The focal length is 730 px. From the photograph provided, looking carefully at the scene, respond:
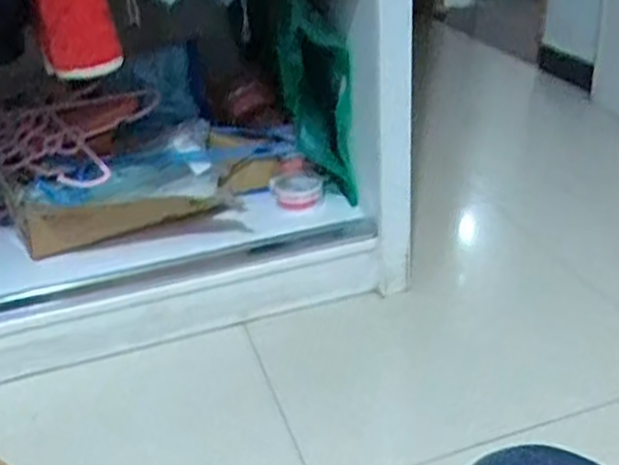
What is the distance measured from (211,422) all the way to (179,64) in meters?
0.65

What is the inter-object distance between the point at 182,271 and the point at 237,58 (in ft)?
1.26

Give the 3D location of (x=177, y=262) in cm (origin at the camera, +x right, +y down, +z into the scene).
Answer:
(-21.1, 4.8, 117.2)

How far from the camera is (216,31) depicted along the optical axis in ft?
4.06

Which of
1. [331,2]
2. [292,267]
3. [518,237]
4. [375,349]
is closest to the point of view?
[331,2]

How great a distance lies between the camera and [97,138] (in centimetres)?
121.4

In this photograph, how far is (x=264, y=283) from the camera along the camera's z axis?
1.16 metres

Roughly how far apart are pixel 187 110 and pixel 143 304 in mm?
383

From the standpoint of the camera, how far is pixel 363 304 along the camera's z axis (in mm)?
1236

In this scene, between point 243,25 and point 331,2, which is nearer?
point 331,2

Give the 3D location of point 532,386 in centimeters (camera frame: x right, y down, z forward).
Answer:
(44.7, 30.9, 146.6)

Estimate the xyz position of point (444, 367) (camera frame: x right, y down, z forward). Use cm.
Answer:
(25.1, 25.1, 136.2)

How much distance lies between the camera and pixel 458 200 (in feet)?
4.59

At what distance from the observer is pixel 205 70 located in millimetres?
1327

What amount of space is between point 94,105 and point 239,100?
25.7 cm

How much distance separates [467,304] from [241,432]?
21.28 inches

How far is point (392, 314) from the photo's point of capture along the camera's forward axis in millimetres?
1269

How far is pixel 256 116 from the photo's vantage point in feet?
4.44

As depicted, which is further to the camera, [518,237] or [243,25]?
[518,237]

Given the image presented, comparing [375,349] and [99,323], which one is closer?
[99,323]

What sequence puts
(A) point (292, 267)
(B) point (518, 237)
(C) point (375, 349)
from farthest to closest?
(B) point (518, 237), (C) point (375, 349), (A) point (292, 267)

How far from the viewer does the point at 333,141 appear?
119.2 centimetres

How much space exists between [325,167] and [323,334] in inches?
11.08
